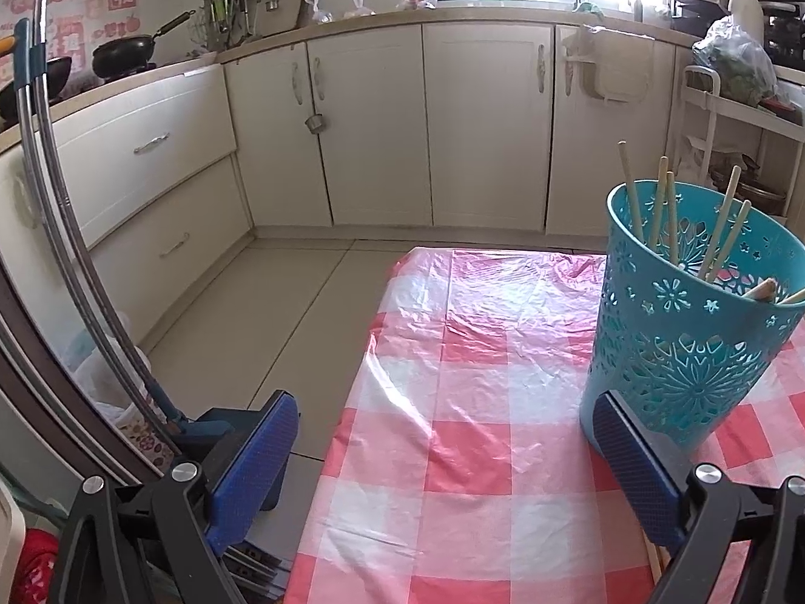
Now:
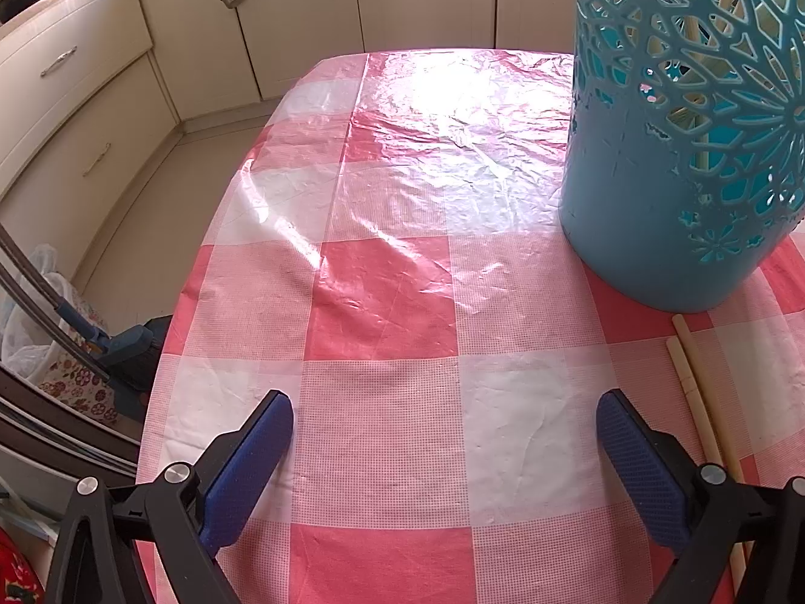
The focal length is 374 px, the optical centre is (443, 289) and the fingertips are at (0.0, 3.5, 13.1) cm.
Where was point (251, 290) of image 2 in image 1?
[387, 445]
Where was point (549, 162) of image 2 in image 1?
[578, 369]
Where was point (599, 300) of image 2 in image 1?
[594, 466]
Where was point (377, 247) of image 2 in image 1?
[467, 428]
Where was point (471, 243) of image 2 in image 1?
[523, 429]
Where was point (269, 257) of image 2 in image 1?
[398, 425]
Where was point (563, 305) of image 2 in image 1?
[573, 469]
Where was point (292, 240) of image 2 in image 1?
[413, 416]
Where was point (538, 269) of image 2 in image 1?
[561, 447]
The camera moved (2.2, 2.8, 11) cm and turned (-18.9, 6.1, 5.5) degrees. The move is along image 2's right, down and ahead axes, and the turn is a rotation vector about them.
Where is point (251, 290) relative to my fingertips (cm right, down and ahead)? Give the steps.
Same point in image 1: (387, 445)
Lens distortion: too large to triangulate
Depth by eye ≈ 13.9 cm
Right of the camera ≈ -7.9 cm
Down from the camera ≈ 0.0 cm
From the fingertips = (right, down, depth) - fingertips = (-7.9, 0.0, 13.9) - (0.0, 3.5, 13.1) = (-7.9, -3.5, 0.8) cm
Would closing now pinch that exact spot? no
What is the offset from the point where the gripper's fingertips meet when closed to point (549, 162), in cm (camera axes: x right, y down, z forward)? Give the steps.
Same point in image 1: (578, 369)
Lens distortion: too large to triangulate
Depth by eye ≈ 18.7 cm
Right of the camera ≈ 5.7 cm
Down from the camera ≈ -6.8 cm
From the fingertips = (right, down, depth) - fingertips = (5.7, -6.8, 18.7) - (0.0, 3.5, 13.1) = (5.7, -10.3, 5.6) cm
Would closing now pinch that exact spot? no
